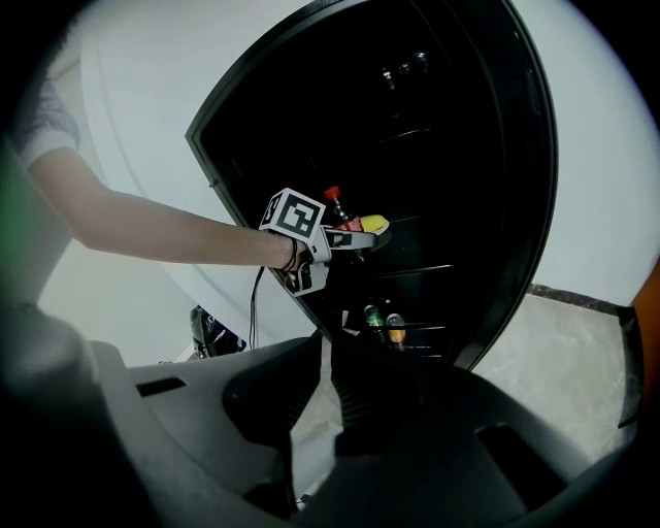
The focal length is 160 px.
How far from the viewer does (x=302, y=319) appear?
865 mm

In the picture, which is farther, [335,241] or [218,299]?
[218,299]

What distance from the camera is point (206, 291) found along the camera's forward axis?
53.1 centimetres

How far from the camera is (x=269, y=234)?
0.659 feet

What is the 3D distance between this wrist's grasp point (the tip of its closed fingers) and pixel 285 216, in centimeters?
16.5

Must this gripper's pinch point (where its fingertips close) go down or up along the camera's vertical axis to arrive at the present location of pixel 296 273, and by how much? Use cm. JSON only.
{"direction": "up", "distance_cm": 3.5}

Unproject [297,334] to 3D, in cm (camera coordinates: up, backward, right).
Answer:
(-42.3, -85.9, -19.6)

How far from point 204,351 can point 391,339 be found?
2.688 ft

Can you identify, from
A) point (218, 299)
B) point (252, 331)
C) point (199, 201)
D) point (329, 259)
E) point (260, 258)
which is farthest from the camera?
point (252, 331)

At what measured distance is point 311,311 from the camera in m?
0.366

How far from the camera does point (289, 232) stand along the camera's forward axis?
209 mm

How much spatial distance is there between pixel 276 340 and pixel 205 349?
1.186 ft

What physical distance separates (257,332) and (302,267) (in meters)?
0.648

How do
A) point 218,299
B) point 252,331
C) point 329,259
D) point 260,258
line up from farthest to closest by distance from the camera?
point 252,331 → point 218,299 → point 329,259 → point 260,258

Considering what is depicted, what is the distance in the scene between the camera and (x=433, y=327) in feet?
1.152

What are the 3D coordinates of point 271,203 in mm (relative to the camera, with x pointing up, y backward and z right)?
(93, -229, -93)

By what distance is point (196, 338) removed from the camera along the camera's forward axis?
0.570 m

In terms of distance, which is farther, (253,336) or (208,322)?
(253,336)

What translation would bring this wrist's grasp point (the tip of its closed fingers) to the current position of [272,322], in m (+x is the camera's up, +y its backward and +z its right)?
(-0.253, -0.639, -0.292)

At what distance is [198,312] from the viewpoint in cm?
59.5

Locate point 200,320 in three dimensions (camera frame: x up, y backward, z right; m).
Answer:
(-0.263, -0.567, -0.596)

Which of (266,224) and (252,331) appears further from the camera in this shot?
(252,331)

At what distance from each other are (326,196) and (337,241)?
87 millimetres

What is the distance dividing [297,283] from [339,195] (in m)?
0.170

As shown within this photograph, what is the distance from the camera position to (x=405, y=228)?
0.400m

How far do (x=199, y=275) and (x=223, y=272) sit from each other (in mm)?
96
